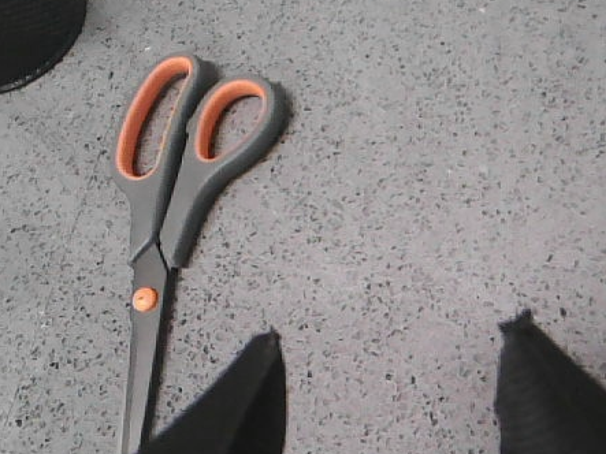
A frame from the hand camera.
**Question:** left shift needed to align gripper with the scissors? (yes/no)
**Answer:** yes

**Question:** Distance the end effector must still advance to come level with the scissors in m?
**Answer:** 0.175 metres

